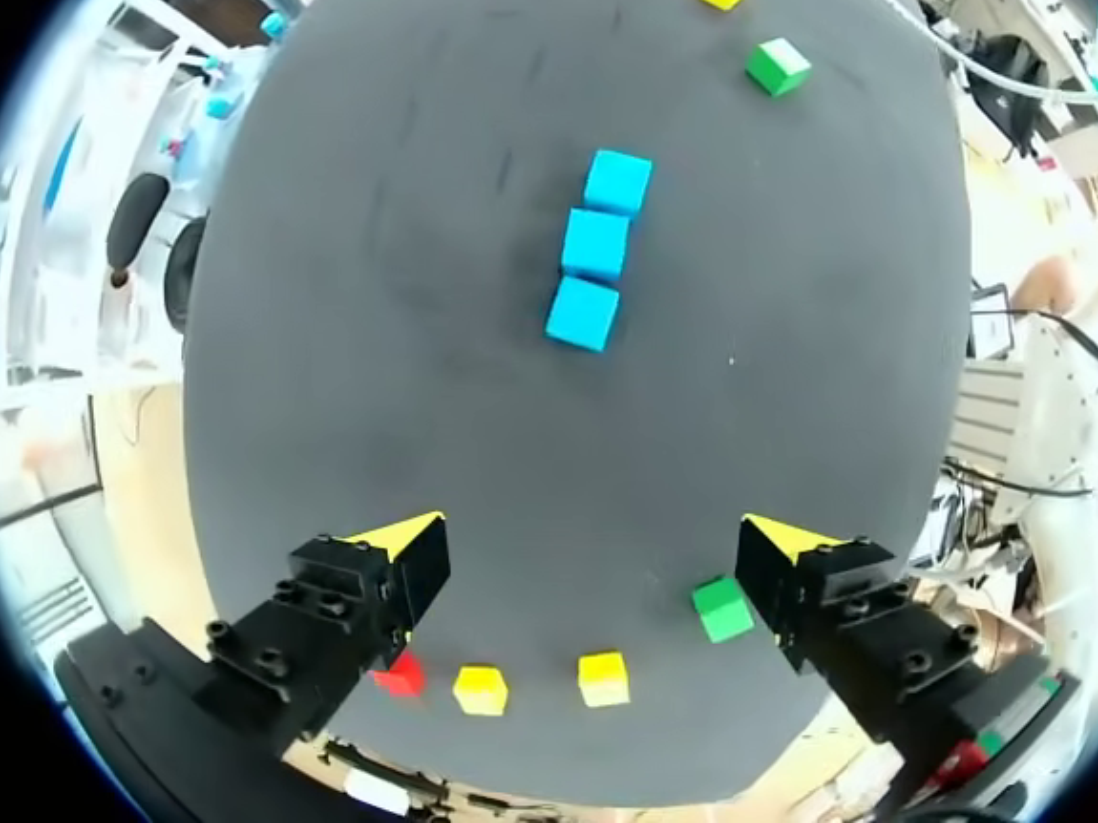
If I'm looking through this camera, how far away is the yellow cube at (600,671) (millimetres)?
Roughly 225 millimetres
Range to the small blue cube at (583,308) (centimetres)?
Roughly 20.1 centimetres
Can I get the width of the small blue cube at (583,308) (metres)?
Roughly 0.032 metres
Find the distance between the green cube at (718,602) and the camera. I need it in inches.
Roughly 8.5 inches
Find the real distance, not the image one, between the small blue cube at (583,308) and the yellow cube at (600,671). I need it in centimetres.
Roughly 24.3 centimetres
